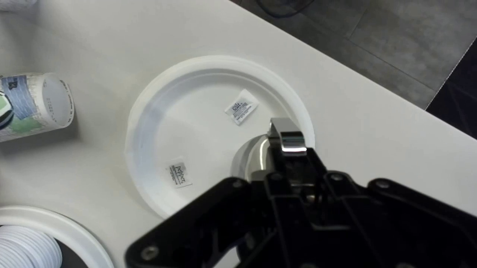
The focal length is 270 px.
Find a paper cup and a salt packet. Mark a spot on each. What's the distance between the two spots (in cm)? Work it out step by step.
Paper cup: at (37, 101), depth ~ 27.0 cm
Salt packet: at (241, 108), depth ~ 32.7 cm
Gap across the image ~ 20.2 cm
Depth gap = 32.7 - 27.0 = 5.7 cm
Total distance = sqrt(gap across the image**2 + depth gap**2) = sqrt(20.2**2 + 5.7**2) = 21.0 cm
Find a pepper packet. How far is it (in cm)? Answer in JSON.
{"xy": [179, 173], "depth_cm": 35.0}
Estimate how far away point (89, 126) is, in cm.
33.7
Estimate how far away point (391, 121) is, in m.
0.334
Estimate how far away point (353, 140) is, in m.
0.340
